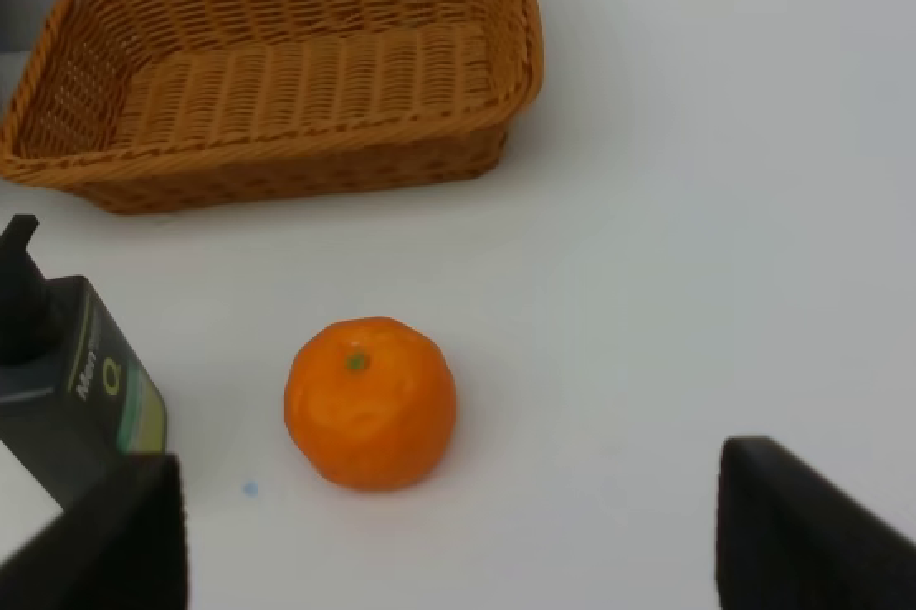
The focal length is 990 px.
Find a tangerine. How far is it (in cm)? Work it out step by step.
Location: (371, 400)
Edge pixels: (283, 405), (457, 405)
Size in the image = 457 - 283 = 174 px
Real size ≈ 7.2 cm
Depth = focal length · real size / size in the image = 990 · 7.2 / 174 = 41.0 cm
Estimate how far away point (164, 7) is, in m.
0.624
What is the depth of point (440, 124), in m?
0.485
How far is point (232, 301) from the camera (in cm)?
50.7
